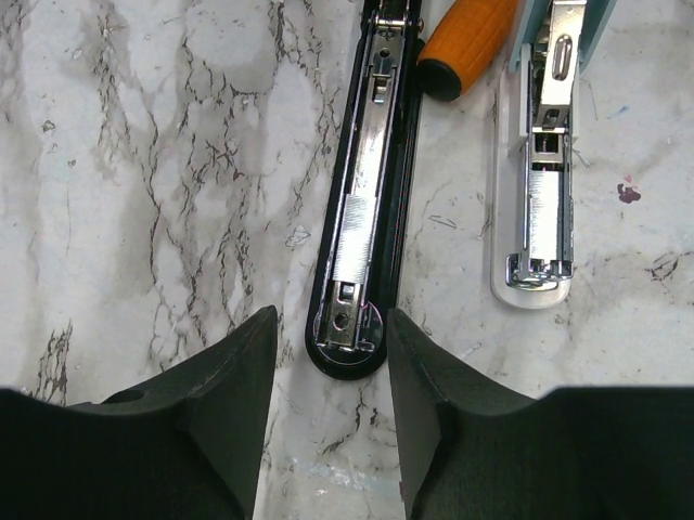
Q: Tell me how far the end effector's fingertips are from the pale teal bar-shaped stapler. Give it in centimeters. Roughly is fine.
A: 13 cm
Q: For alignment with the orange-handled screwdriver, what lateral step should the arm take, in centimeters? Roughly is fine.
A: right 6 cm
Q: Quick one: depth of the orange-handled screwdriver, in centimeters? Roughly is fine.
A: 17 cm
